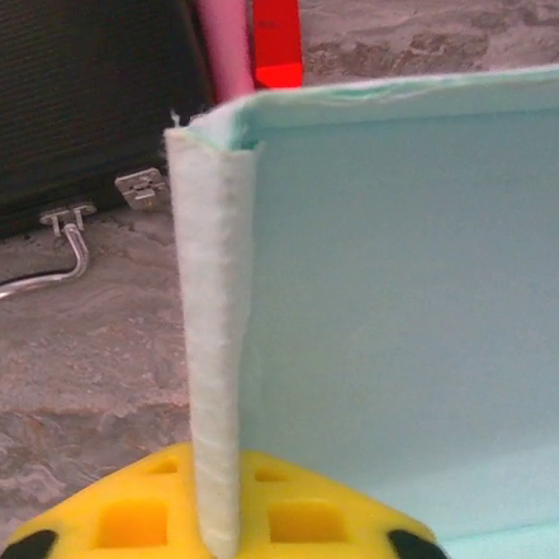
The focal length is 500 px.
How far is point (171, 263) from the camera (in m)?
0.321
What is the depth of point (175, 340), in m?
0.308
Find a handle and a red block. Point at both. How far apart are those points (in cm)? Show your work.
Handle: at (66, 221), depth ≈ 30.6 cm
Red block: at (276, 24), depth ≈ 32.0 cm
Difference across the image ≈ 18.5 cm
Depth difference = 32.0 − 30.6 = 1.4 cm
Total distance = √(difference across the image² + depth difference²) = √(18.5² + 1.4²) = 18.6 cm
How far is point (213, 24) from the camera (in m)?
0.322
